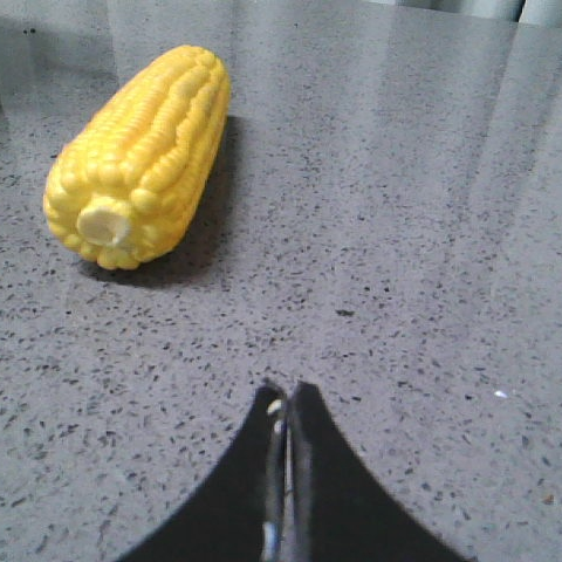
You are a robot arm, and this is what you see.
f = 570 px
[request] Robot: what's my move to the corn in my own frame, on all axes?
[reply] 2.0 inches left; 1.2 inches up; 3.2 inches forward
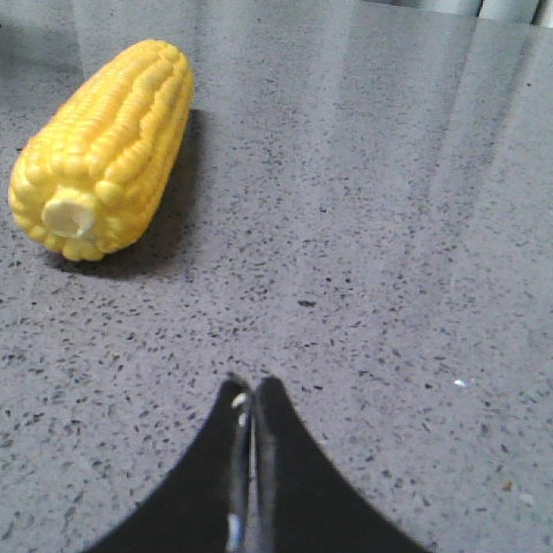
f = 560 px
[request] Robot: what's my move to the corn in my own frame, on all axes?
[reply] 2.1 inches left; 1.3 inches up; 3.2 inches forward
